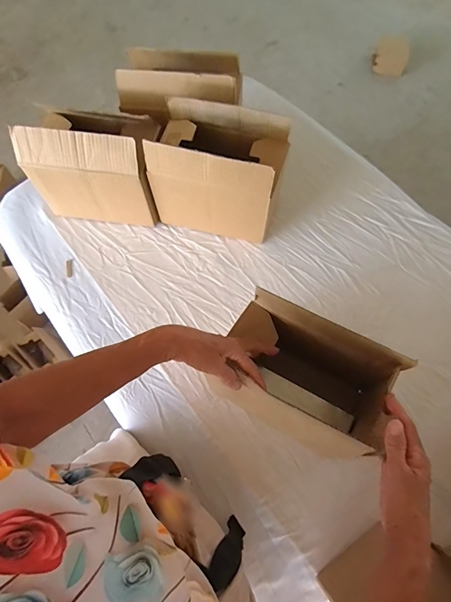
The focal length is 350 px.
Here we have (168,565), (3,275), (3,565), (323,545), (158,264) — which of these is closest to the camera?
(3,565)

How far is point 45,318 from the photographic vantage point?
4.106ft

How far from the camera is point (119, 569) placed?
0.224 meters

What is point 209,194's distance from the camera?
665mm

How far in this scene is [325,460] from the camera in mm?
569

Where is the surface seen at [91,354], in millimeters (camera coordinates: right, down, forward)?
(-142, 57, 373)

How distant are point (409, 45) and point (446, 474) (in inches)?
98.54

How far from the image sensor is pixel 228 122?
0.644 meters

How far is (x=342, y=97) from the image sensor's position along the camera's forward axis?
1.979m

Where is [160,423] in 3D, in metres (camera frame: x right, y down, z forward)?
(-0.115, 0.216, 0.622)

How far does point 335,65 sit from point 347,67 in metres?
0.074

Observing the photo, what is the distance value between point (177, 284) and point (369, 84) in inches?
77.87

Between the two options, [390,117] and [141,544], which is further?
[390,117]

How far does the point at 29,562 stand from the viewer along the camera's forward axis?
0.615ft

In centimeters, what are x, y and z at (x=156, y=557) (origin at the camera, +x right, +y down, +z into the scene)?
(-4.5, 16.8, 23.2)

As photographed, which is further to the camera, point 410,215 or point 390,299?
point 410,215

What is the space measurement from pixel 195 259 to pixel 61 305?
0.291 meters

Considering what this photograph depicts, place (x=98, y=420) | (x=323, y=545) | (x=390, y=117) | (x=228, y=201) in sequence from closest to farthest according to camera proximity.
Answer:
(x=323, y=545)
(x=228, y=201)
(x=98, y=420)
(x=390, y=117)

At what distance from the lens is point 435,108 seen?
1959mm

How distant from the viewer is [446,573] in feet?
1.210

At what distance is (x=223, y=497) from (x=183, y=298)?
36.1 cm

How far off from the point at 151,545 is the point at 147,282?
0.539 meters
